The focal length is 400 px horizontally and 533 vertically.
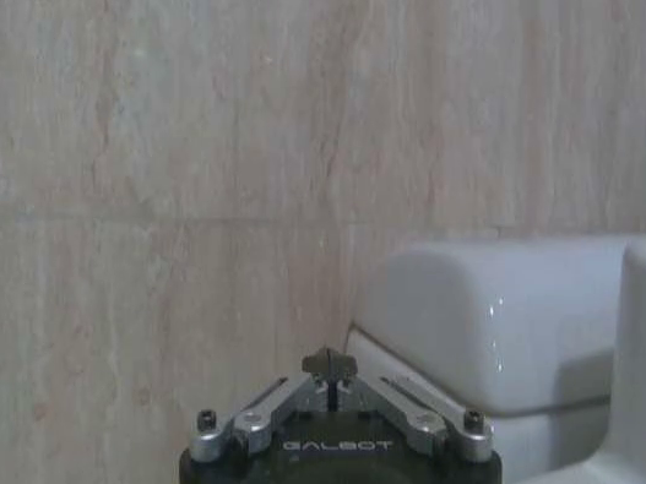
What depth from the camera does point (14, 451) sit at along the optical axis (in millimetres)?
214

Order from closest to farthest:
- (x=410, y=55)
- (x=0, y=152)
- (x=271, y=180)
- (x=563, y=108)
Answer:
(x=0, y=152) < (x=271, y=180) < (x=410, y=55) < (x=563, y=108)

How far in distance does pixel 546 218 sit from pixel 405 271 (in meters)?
0.217

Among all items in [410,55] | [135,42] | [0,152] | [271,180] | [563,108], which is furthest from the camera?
[563,108]

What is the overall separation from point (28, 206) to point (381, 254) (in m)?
0.234

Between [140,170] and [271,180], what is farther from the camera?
[271,180]

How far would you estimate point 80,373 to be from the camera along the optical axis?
228 mm

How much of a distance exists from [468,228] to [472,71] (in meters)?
0.104

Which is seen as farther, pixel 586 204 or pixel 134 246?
pixel 586 204

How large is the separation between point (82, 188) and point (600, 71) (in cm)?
49.5

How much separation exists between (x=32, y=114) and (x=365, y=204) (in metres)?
0.219

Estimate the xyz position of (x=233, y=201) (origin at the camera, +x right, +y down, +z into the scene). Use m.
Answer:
(-0.060, -0.020, 0.266)

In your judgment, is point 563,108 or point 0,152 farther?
point 563,108

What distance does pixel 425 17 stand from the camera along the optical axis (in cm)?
33.1

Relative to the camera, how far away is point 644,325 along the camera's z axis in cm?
16.5

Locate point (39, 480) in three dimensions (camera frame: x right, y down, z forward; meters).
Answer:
(-0.160, 0.101, 0.219)

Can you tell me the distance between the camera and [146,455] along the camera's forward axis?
24.1 centimetres

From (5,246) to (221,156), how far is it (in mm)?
126

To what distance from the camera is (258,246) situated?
273mm

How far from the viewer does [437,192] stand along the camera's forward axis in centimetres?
33.8

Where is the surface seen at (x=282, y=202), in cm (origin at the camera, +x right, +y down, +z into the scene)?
(-2.8, -2.1, 28.1)

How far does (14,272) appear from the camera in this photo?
0.706 feet

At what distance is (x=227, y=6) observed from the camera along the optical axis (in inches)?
10.33
